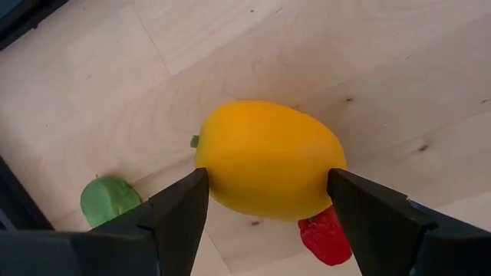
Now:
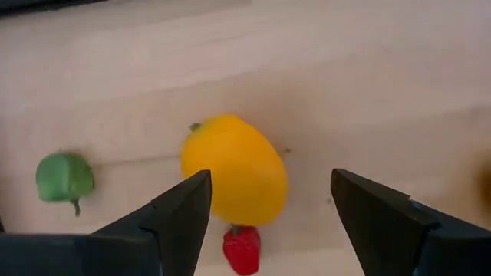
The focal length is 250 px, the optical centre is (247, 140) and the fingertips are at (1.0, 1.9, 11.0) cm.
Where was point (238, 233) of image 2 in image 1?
[314, 219]
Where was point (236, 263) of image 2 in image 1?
[321, 252]
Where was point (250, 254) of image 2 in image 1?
[336, 239]
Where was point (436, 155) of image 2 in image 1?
out of view
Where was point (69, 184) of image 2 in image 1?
[114, 208]
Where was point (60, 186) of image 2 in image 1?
[107, 212]
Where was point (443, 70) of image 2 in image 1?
out of view
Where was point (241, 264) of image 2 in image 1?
[327, 253]
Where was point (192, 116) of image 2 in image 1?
[212, 100]
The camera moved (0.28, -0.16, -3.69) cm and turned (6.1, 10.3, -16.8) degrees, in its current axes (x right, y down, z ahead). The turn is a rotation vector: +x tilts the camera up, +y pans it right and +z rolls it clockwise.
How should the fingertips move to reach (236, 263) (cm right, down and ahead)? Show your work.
Match in image 1: (321, 252)
Lens distortion: small
Without the rotation = (321, 252) rotated by (-6.1, -10.3, 16.8) degrees = (237, 293)
Shift in y = 293 - 263 = 30 px
Pixels from centre = 293 - 140 = 153 px
Depth = (focal length × move down - pixels from centre × move ahead) / shift = (250 × (-0.16) - 153 × (-3.69)) / 30 = (-40 - (-564.57)) / 30 = 524.57 / 30 = 17.5 cm
Right of the camera = (x - centre x) × depth / focal length = (236 - 247) × 17.5 / 250 = -0.8 cm
Down from the camera = (y - centre y) × depth / focal length = (263 - 140) × 17.5 / 250 = 8.6 cm
Offset = (right, down, depth) - fingertips = (-0.8, 8.6, 17.5) - (1.0, 1.9, 11.0) = (-1.8, 6.7, 6.5) cm
Between the fingers? no
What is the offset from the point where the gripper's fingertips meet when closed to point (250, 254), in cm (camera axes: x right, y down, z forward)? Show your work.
Match in image 1: (336, 239)
Lens distortion: small
Without the rotation = (336, 239) rotated by (-6.1, -10.3, 16.8) degrees = (256, 282)
Shift in y = 282 - 254 = 28 px
Pixels from centre = 282 - 140 = 142 px
Depth = (focal length × move down - pixels from centre × move ahead) / shift = (250 × (-0.16) - 142 × (-3.69)) / 28 = (-40 - (-523.98)) / 28 = 483.98 / 28 = 17.3 cm
Right of the camera = (x - centre x) × depth / focal length = (250 - 247) × 17.3 / 250 = 0.2 cm
Down from the camera = (y - centre y) × depth / focal length = (254 - 140) × 17.3 / 250 = 7.9 cm
Offset = (right, down, depth) - fingertips = (0.2, 7.9, 17.3) - (1.0, 1.9, 11.0) = (-0.8, 6.0, 6.3) cm
Between the fingers? no
